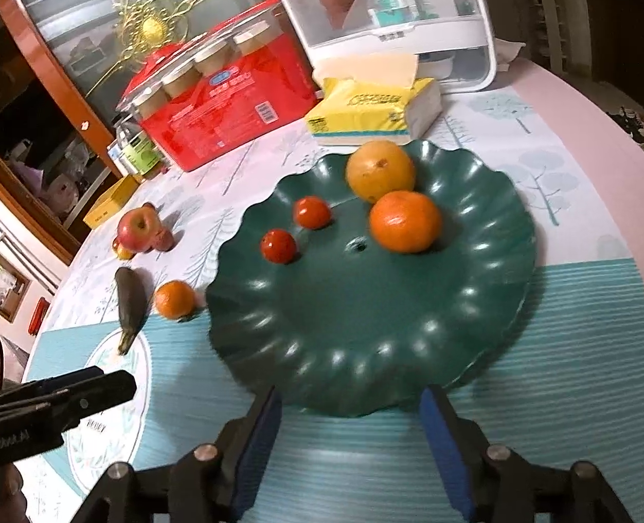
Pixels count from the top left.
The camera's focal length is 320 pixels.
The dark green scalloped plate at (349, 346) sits 18.3cm from the camera.
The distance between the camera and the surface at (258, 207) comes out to 29.5cm.
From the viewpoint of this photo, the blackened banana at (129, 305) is 30.6cm away.
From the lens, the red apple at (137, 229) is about 39.1cm away.
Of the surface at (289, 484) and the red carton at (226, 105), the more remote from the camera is the red carton at (226, 105).
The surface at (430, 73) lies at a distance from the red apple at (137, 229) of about 46.0cm.
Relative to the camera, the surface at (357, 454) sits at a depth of 14.5cm.
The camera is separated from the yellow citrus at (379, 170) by 22.7cm.
